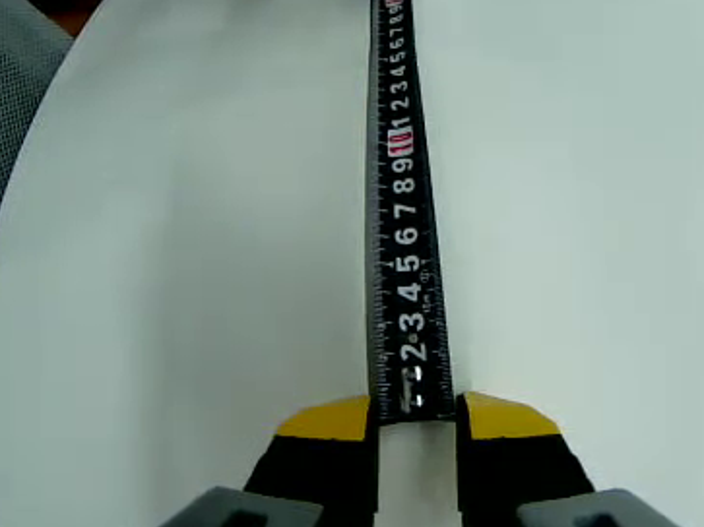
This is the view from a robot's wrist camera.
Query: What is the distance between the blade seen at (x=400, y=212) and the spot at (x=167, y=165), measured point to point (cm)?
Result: Around 11.7 cm
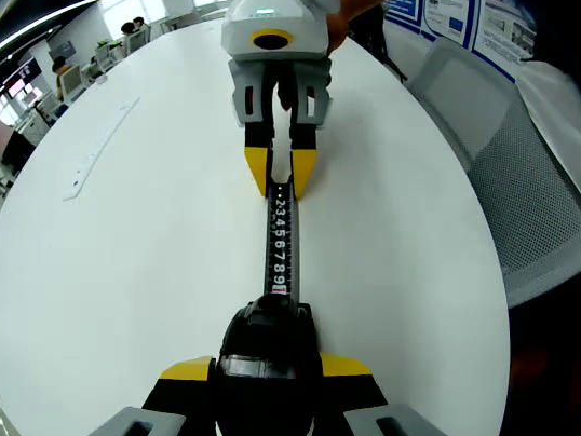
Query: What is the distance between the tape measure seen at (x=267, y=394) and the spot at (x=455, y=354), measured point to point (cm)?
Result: Around 17.8 cm
